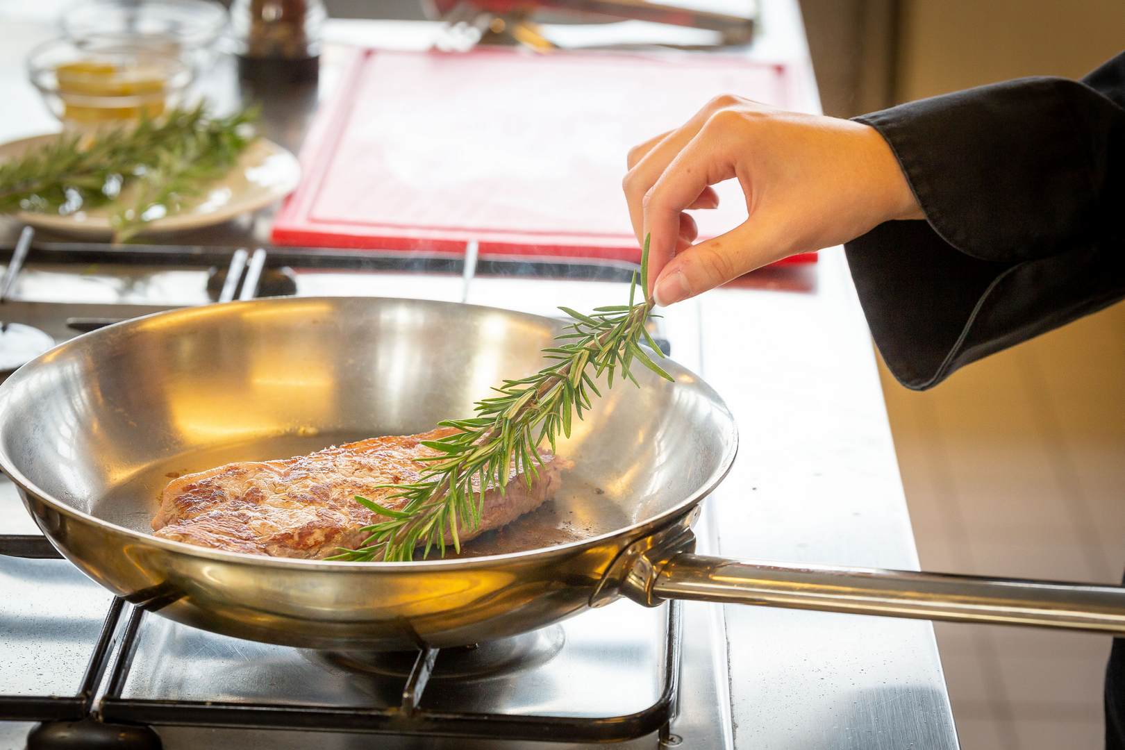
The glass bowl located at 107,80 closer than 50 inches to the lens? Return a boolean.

True

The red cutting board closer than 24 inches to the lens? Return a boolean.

False

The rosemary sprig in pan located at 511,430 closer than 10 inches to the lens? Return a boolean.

False

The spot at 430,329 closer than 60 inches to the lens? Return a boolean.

True

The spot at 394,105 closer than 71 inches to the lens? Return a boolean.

True

